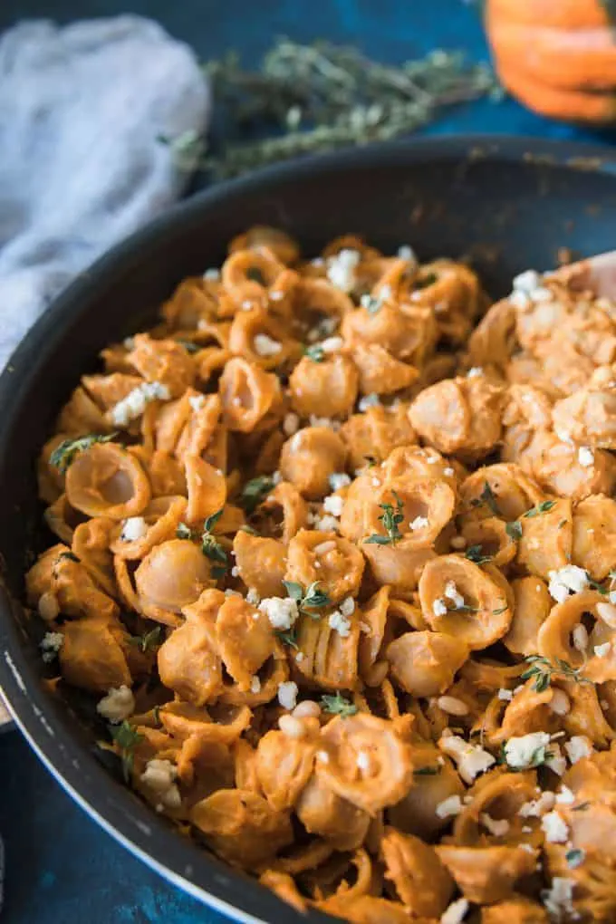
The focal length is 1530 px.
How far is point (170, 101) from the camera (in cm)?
60.8
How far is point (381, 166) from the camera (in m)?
0.536
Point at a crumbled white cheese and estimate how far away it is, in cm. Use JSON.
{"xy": [138, 402], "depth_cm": 49.2}
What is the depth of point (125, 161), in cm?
59.2
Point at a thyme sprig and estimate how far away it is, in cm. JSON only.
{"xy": [324, 101], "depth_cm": 64.7}
